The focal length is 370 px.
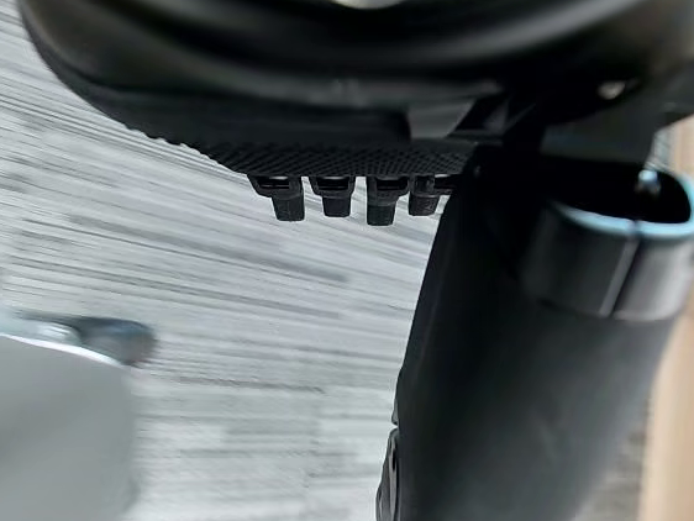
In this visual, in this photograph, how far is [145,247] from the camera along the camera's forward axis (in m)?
0.554

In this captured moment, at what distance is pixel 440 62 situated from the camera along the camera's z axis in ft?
0.141

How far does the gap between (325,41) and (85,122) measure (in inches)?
25.26

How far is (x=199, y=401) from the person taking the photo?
0.566 metres

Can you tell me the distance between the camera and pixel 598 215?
0.039 metres

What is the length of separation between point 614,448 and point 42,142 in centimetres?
67.5

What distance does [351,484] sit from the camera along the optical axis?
667 millimetres

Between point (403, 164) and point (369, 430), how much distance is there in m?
0.707

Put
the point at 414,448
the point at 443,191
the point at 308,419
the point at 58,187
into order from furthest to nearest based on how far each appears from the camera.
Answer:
the point at 308,419 > the point at 58,187 > the point at 443,191 > the point at 414,448

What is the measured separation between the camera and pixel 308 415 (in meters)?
0.640

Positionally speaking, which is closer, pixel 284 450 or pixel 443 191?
pixel 443 191

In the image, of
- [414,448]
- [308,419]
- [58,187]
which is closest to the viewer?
[414,448]

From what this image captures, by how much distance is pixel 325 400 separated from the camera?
2.152ft

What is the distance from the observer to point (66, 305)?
509 mm

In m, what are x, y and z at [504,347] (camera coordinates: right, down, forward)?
(0.020, 0.011, 0.047)

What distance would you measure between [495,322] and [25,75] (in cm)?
70.2

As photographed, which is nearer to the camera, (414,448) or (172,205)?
(414,448)

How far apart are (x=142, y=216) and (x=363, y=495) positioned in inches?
24.25

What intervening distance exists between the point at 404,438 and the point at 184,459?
0.611m

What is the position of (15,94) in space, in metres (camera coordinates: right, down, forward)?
(-0.442, -0.221, 0.512)

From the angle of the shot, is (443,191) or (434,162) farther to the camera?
(443,191)

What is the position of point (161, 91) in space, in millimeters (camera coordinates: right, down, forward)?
(-24, -21, 49)

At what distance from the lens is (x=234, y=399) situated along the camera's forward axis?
0.589 meters
